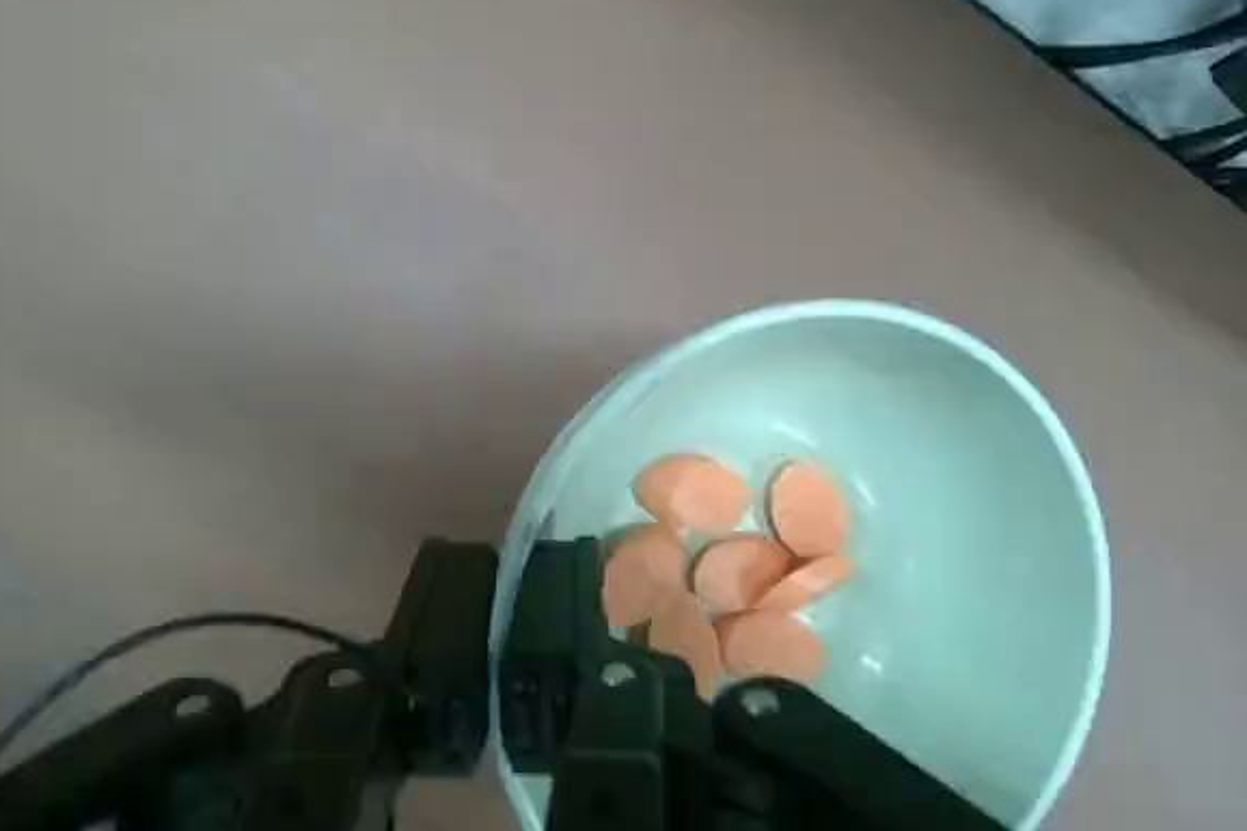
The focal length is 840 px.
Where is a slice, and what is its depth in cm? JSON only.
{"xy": [736, 573], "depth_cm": 18.3}
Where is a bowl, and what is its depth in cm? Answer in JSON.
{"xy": [967, 637], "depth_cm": 17.3}
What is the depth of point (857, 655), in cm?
18.5
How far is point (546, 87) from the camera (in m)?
0.251
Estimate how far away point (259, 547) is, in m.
0.236
